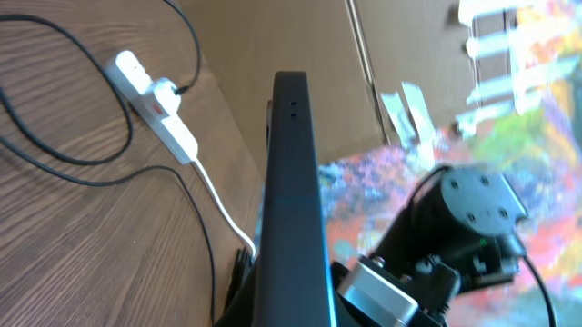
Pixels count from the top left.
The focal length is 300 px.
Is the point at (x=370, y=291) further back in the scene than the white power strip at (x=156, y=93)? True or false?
False
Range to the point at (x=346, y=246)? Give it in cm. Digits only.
120.1
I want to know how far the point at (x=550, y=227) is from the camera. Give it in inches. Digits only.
45.4
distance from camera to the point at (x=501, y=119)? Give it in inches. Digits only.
37.6
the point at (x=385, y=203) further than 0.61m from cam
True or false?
True
